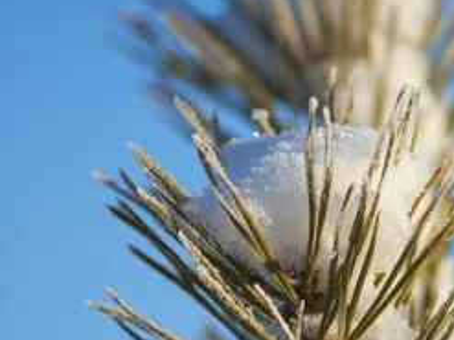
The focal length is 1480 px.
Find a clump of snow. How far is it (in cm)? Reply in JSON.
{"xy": [289, 193], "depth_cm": 30.2}
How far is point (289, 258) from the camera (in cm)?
30.5
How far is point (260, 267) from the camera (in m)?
0.303
